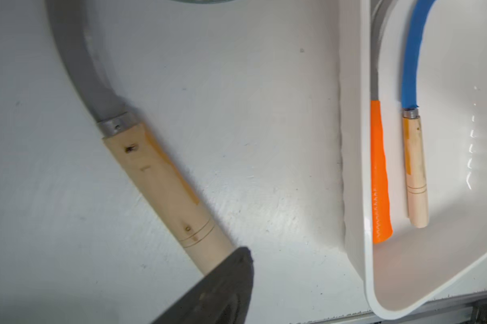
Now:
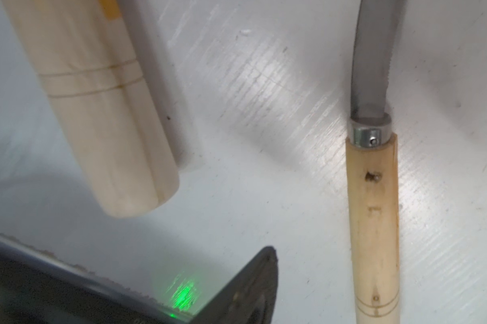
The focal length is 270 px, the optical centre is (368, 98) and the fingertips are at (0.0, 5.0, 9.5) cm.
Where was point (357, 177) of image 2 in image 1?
[119, 153]
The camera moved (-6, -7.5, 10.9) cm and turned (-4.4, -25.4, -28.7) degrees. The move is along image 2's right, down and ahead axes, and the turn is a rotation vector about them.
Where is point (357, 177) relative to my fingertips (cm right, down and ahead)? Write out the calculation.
In image 1: (119, 153)
Lens distortion: small
Corrected for the turn = (119, 153) rotated by (4.4, 25.4, 28.7) degrees = (288, 51)
Shift in y = 51 - 177 = -126 px
Pixels from centre = 51 - 98 = -47 px
Depth = (focal length * move down - pixels from centre * move ahead) / shift = (270 * (-7.5) - (-47) * 10.9) / (-126) = (-2025 - (-512.3)) / (-126) = -1512.7 / (-126) = 12.0 cm
Right of the camera ≈ -0.5 cm
Down from the camera ≈ 3.3 cm
From the fingertips = (right, down, depth) - fingertips = (-0.5, 3.3, 12.0) - (0.0, 5.0, 9.5) = (-0.5, -1.7, 2.5) cm
If I closed now, would that point be between the fingertips? no
